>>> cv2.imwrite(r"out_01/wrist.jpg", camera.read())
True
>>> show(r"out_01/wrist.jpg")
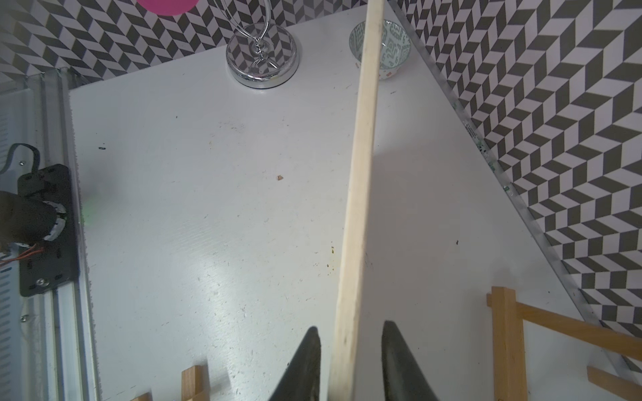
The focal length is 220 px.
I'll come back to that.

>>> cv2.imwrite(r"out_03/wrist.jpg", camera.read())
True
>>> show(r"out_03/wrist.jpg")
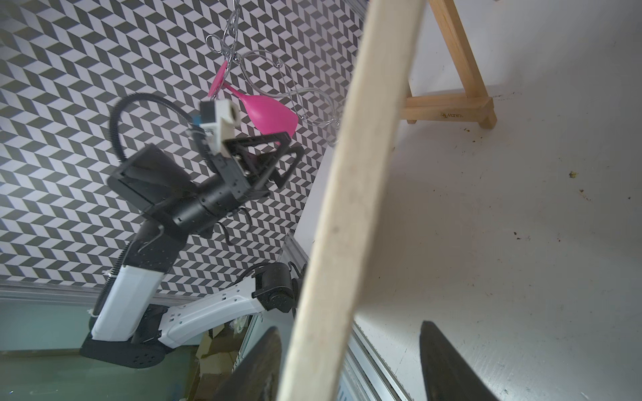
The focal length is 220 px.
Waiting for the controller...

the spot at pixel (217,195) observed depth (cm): 31
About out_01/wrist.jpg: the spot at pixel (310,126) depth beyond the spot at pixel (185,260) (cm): 9
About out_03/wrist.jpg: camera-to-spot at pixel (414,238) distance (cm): 35
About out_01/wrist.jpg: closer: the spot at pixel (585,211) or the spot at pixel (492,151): spot at pixel (585,211)
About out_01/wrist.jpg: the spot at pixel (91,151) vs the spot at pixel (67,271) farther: spot at pixel (91,151)
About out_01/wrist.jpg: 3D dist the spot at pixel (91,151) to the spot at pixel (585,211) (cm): 81
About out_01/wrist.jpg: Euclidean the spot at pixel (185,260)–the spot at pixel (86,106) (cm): 36
